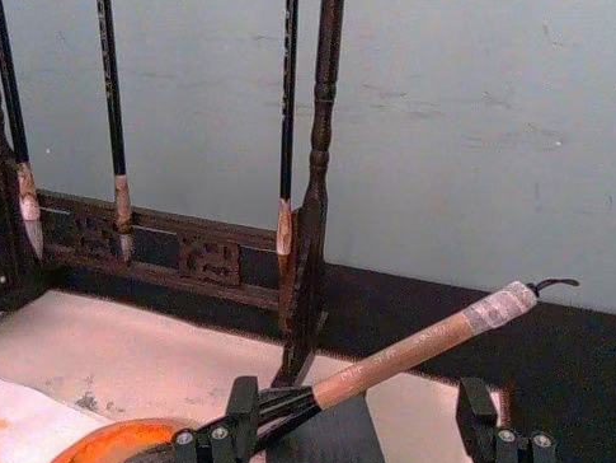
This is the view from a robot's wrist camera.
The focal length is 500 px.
depth to the brush at (403, 355) = 24 centimeters
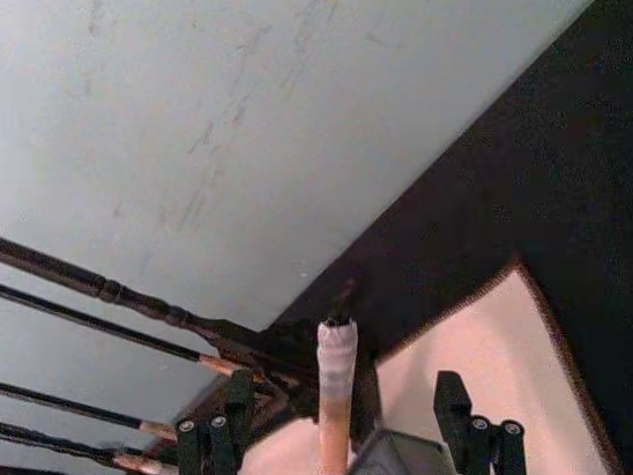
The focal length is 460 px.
depth to pixel (585, 414) = 20 centimeters
